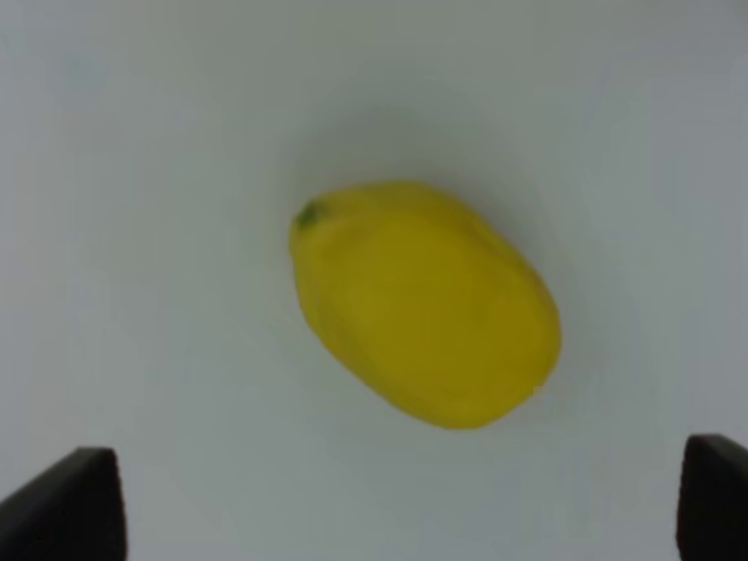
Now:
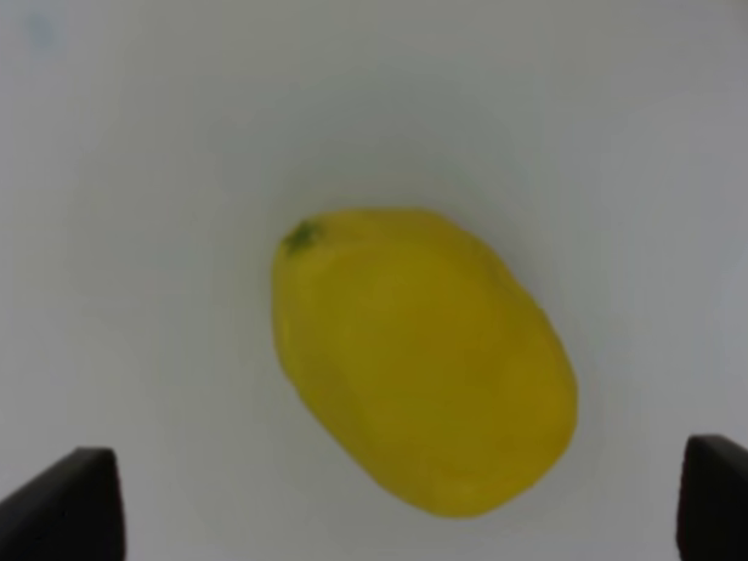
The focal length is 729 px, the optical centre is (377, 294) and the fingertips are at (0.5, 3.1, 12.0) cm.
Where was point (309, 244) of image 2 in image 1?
[315, 221]
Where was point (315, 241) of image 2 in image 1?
[320, 218]
